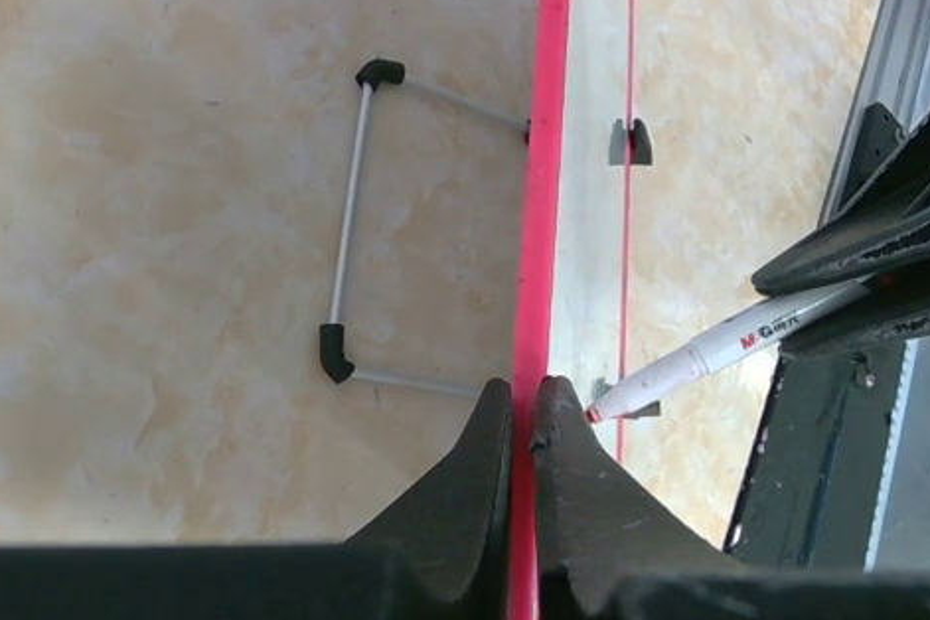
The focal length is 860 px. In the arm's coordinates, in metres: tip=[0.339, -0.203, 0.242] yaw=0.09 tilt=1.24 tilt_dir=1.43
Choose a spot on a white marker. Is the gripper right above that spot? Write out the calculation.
White marker: at (784, 312)
Going straight down, the gripper lands at: (203, 483)
Offset right in the image ≈ 0.072 m
Offset up in the image ≈ 0.028 m
Image right, in the arm's axes = (cos(yaw), sin(yaw)) = (cos(0.09), sin(0.09)) = (0.996, 0.090)
Image up, in the arm's axes = (-sin(yaw), cos(yaw)) = (-0.090, 0.996)
Move = offset right × image right + offset up × image up = 0.072 × (0.996, 0.090) + 0.028 × (-0.090, 0.996) = (0.069, 0.034) m
Target = tip + move = (0.339, -0.203) + (0.069, 0.034) = (0.408, -0.169) m
Length of the move = √(0.069² + 0.034²) = 0.077 m
Lined up (within 0.02 m)? 0.077 ≥ 0.02, so no
